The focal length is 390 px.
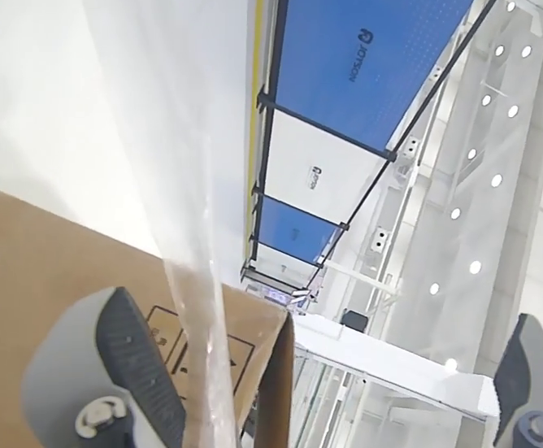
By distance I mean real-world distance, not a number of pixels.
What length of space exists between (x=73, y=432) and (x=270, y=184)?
4330 millimetres

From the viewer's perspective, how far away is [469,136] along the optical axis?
7.19 m

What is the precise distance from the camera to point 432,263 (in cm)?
687.7

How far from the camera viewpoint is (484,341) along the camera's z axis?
5.26 metres

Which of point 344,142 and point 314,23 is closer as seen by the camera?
point 314,23

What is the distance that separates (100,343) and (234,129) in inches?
120.54

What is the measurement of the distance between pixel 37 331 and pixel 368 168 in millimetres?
3493

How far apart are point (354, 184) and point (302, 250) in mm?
1811

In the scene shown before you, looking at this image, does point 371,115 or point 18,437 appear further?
point 371,115

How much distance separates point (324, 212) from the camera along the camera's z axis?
443.5 cm

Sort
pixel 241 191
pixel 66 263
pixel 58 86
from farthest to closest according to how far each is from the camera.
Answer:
1. pixel 241 191
2. pixel 58 86
3. pixel 66 263

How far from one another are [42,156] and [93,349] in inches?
7.22

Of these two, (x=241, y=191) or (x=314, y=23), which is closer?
(x=314, y=23)

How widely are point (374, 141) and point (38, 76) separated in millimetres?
3182

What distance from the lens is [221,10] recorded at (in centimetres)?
204.5

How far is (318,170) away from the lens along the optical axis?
3.82 meters

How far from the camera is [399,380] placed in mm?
5336

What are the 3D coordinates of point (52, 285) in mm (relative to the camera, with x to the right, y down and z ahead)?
(-95, 27, 177)

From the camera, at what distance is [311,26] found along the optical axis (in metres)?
2.60

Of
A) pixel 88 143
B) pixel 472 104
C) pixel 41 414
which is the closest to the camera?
pixel 41 414

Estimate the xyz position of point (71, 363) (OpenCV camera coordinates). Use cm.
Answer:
(-4.5, 3.1, 8.8)

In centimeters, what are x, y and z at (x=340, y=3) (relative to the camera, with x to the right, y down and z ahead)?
(39.1, -123.8, 238.6)

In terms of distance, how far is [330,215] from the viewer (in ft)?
14.56
